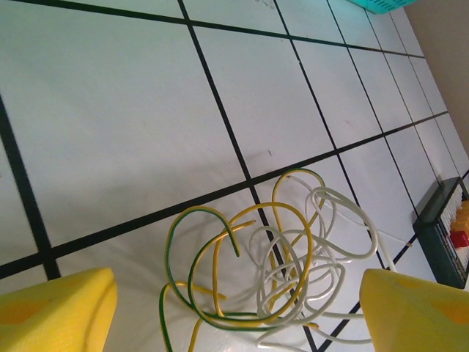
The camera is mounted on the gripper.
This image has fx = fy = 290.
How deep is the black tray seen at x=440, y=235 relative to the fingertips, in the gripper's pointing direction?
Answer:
About 14.4 cm, forward only.
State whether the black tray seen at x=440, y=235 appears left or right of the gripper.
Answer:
The answer is right.
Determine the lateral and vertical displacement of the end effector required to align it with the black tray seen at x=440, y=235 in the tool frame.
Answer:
Go 18.8 cm right and 9.2 cm down.
